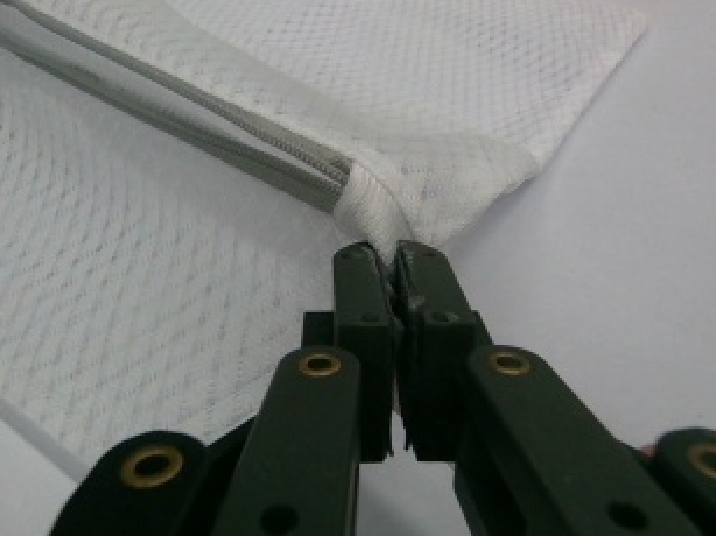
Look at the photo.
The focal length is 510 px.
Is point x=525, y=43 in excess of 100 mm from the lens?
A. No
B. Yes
B. Yes

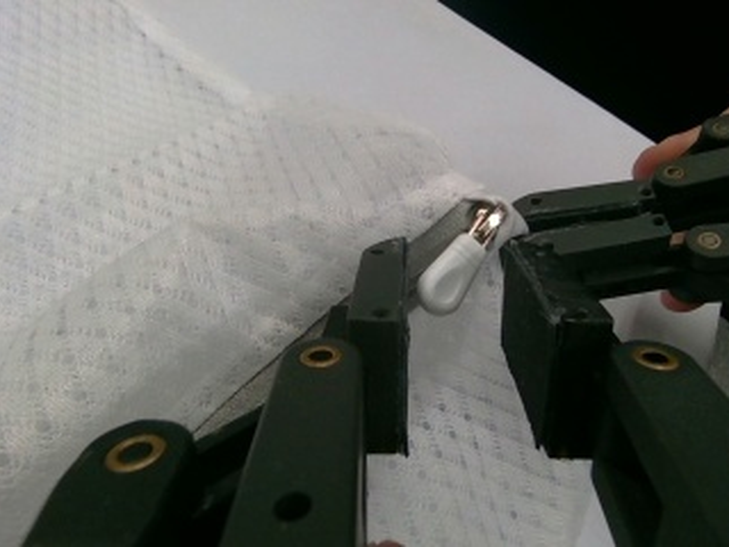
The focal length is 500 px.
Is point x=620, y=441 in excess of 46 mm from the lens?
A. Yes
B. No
A. Yes

